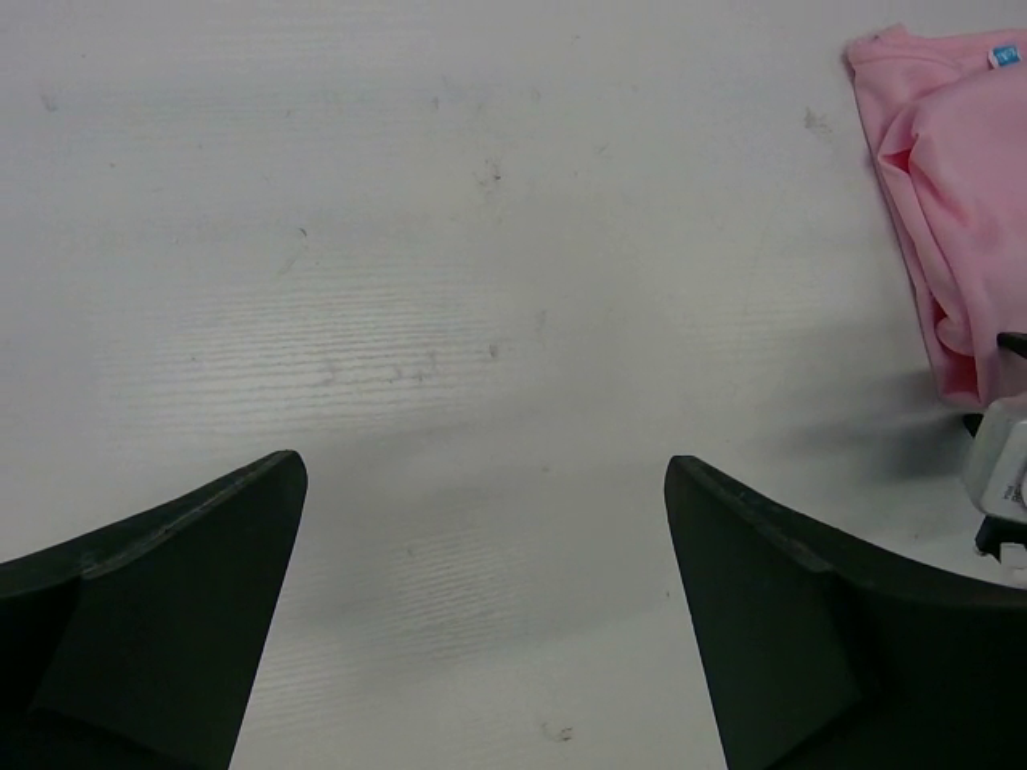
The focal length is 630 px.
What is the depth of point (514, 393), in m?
0.304
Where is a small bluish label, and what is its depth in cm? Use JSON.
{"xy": [1000, 60], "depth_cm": 37.8}
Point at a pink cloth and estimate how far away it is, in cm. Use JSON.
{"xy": [942, 116], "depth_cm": 33.5}
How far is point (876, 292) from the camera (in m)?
0.359
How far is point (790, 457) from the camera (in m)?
0.341
